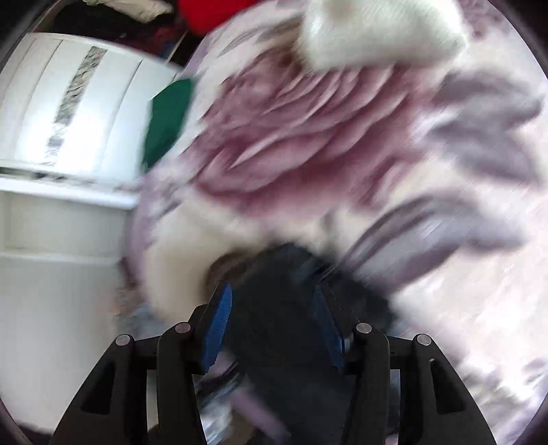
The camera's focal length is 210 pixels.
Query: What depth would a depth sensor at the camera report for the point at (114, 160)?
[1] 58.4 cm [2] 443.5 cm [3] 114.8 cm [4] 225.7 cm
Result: [3] 114.8 cm
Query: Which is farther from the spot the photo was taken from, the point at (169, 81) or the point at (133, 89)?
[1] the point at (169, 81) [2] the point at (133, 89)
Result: [1] the point at (169, 81)
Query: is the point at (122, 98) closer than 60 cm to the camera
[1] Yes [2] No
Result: [2] No
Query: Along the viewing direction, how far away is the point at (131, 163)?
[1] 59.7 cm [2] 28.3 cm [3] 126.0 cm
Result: [3] 126.0 cm
